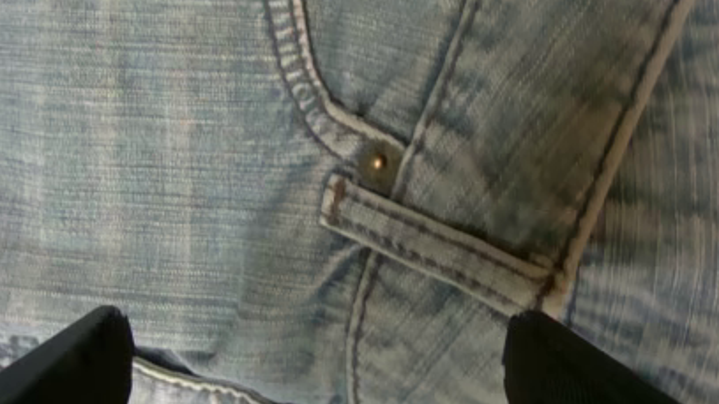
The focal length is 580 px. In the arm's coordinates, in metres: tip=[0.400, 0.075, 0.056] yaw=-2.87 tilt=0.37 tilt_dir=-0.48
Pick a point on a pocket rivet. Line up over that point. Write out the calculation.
Pocket rivet: pixel (375, 163)
Spot straight below the gripper: (360, 258)
Error right in the picture ≈ 0.003 m
Error up in the picture ≈ 0.022 m
Picture right, in the arm's axes = (cos(yaw), sin(yaw)) = (cos(-2.87), sin(-2.87)) = (-0.963, -0.268)
Picture up, in the arm's axes = (-sin(yaw), cos(yaw)) = (0.268, -0.963)
Move = error right * picture right + error up * picture up = 0.003 * (-0.963, -0.268) + 0.022 * (0.268, -0.963) = (0.003, -0.022) m
Target = tip + move = (0.400, 0.075) + (0.003, -0.022) = (0.403, 0.053) m
Distance to move = sqrt(0.003^2 + (-0.022)^2) = 0.022 m
Lined up already (within 0.02 m)? 0.022 >= 0.02, so no
